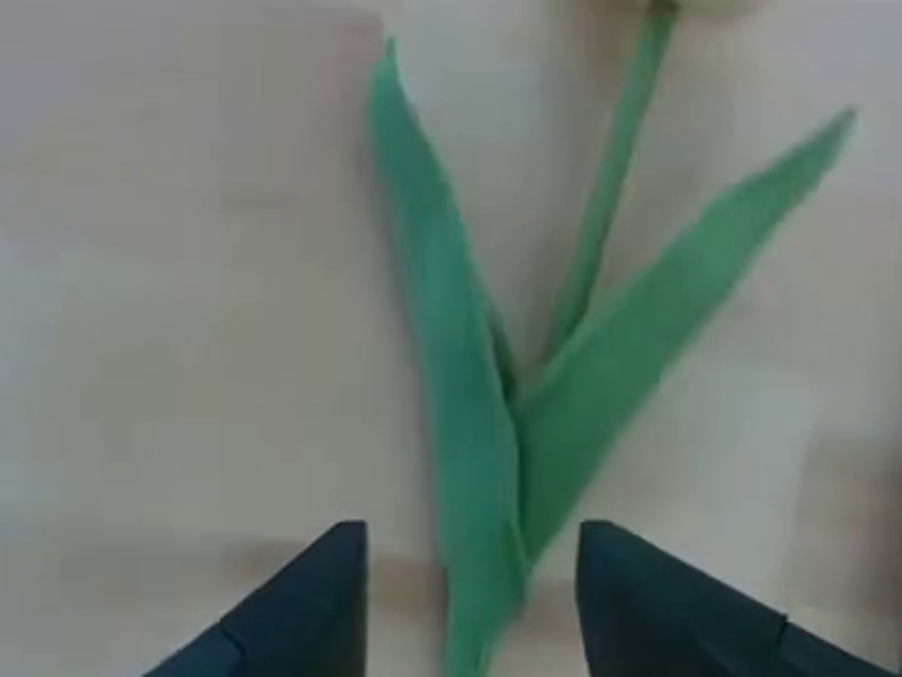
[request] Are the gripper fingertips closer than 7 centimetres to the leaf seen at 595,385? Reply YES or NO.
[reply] YES
